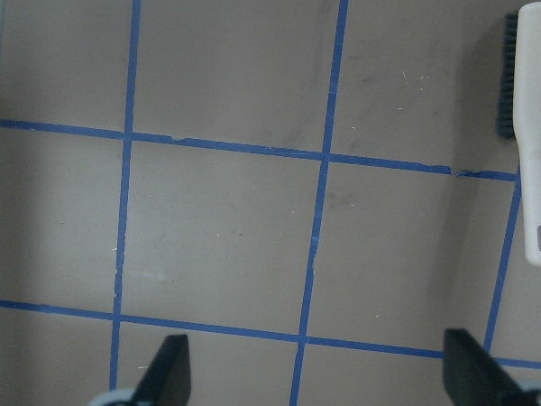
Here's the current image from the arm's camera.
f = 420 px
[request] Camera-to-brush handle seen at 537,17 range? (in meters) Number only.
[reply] 0.428
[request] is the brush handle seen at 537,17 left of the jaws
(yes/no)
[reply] no
